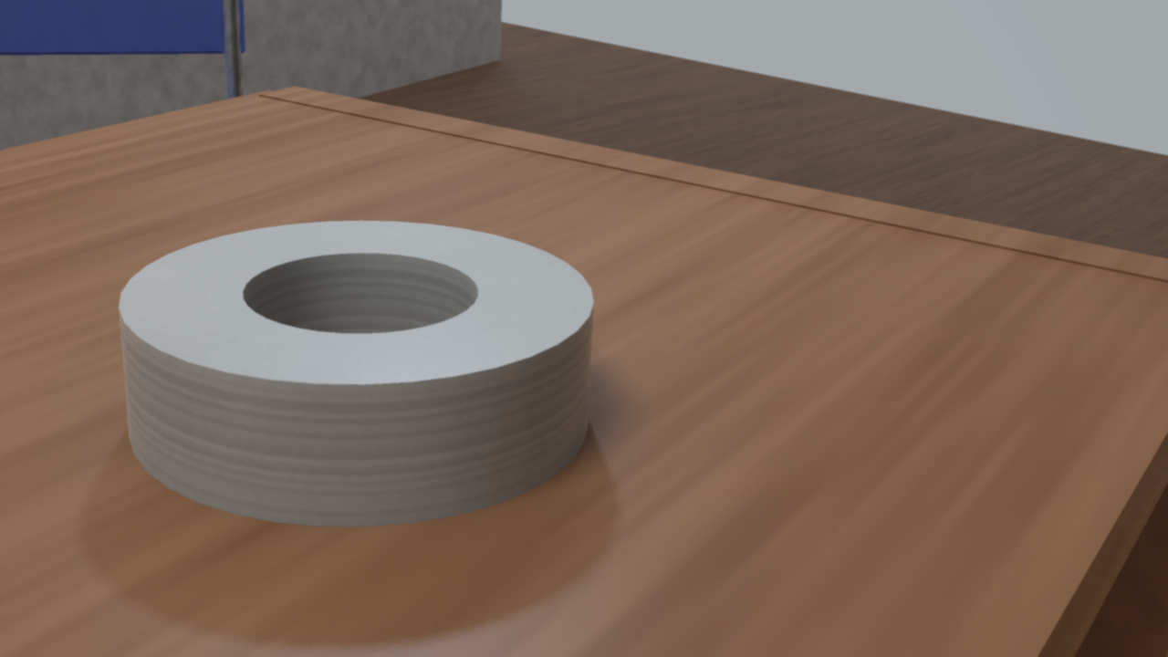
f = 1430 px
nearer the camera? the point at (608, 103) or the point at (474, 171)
The point at (474, 171)
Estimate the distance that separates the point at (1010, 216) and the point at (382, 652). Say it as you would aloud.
Three hundred eighty centimetres
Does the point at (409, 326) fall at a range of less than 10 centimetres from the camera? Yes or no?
No
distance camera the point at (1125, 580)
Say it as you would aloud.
Thirty centimetres
